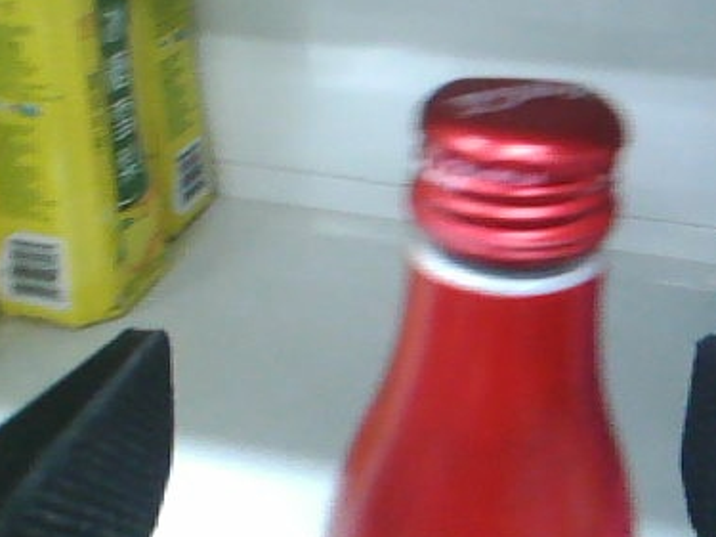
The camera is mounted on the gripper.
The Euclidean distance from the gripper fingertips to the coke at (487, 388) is 8 millimetres.
